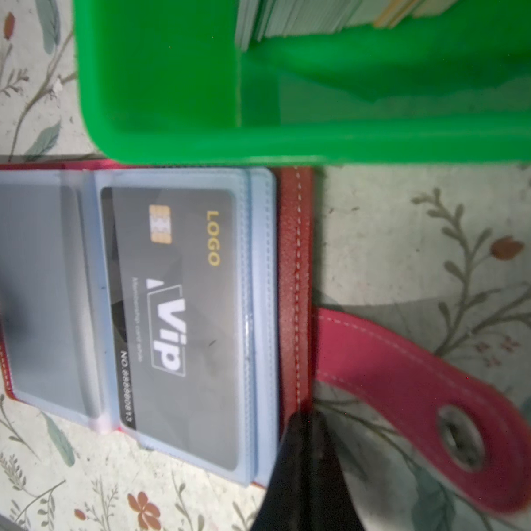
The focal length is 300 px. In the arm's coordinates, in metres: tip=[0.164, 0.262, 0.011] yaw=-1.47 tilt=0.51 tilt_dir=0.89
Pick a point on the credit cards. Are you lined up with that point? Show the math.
Credit cards: at (313, 20)
Spot straight below the gripper: (309, 423)
Offset right in the picture ≈ 0.005 m
Offset up in the picture ≈ 0.107 m
Picture right, in the arm's axes = (cos(yaw), sin(yaw)) = (cos(-1.47), sin(-1.47)) = (0.101, -0.995)
Picture up, in the arm's axes = (-sin(yaw), cos(yaw)) = (0.995, 0.101)
Move = offset right × picture right + offset up × picture up = 0.005 × (0.101, -0.995) + 0.107 × (0.995, 0.101) = (0.107, 0.006) m
Goal = tip + move = (0.164, 0.262) + (0.107, 0.006) = (0.271, 0.268) m
Length of the move = √(0.107² + 0.006²) = 0.107 m
Lined up (within 0.02 m)? 0.107 ≥ 0.02, so no
